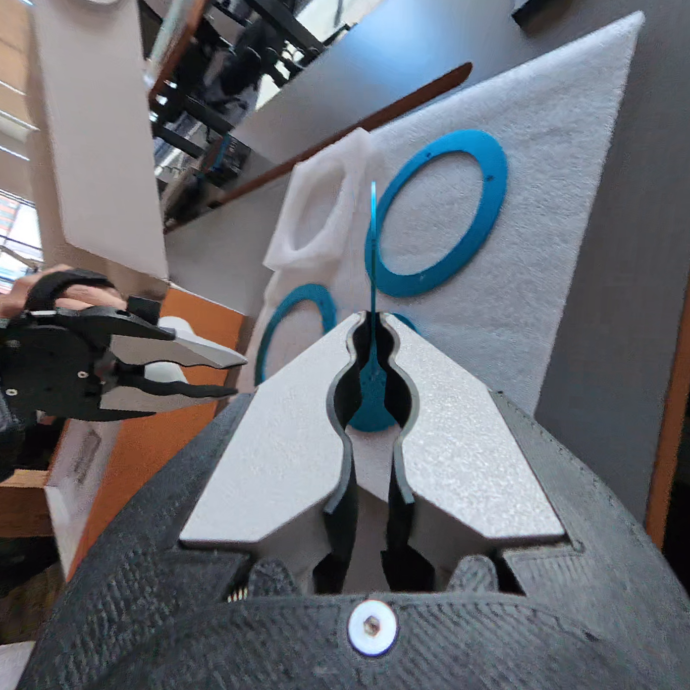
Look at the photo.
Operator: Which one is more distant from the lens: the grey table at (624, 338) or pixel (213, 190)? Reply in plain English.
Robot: Pixel (213, 190) is deeper.
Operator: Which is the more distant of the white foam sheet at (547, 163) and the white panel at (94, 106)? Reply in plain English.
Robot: The white panel, it's more distant.
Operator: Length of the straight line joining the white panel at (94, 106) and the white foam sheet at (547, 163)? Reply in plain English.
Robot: It comes to 39.7 cm.
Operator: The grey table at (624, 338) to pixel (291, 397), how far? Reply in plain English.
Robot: They're about 14.3 cm apart.
